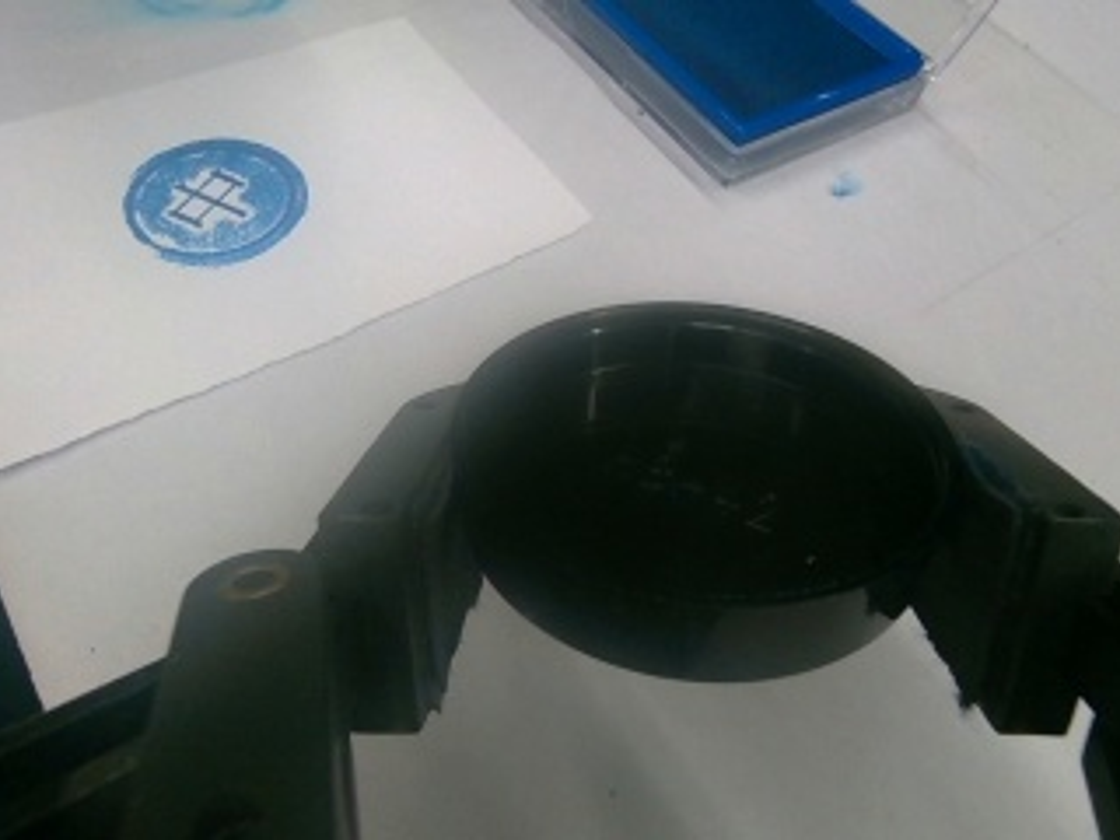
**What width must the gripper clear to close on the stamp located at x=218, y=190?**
That'd be about 0.043 m.

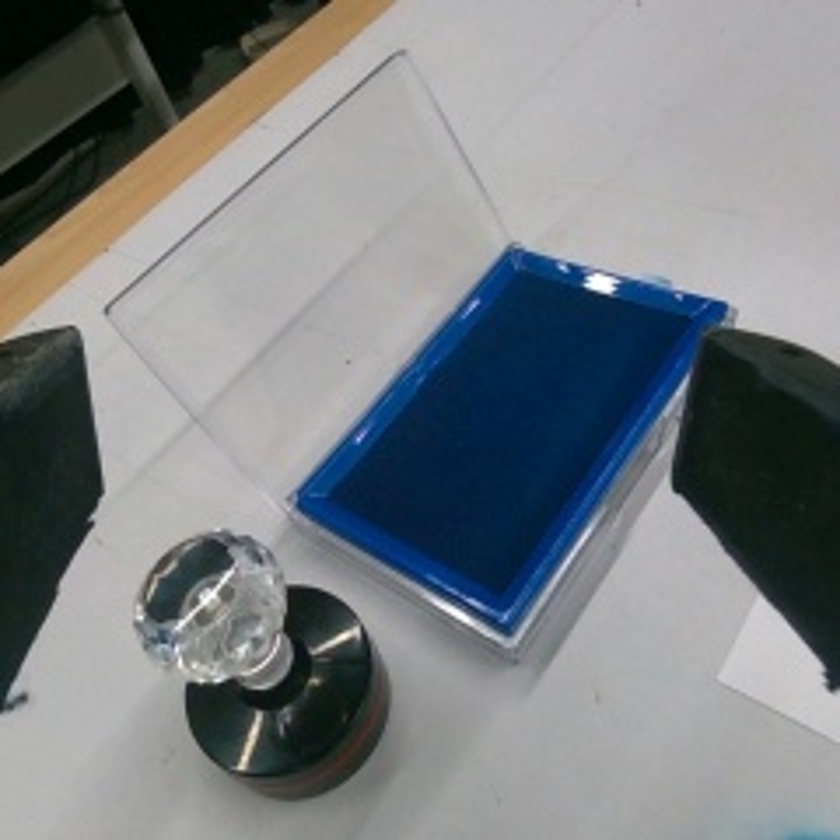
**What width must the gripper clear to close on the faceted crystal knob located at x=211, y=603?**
That'd be about 0.033 m.

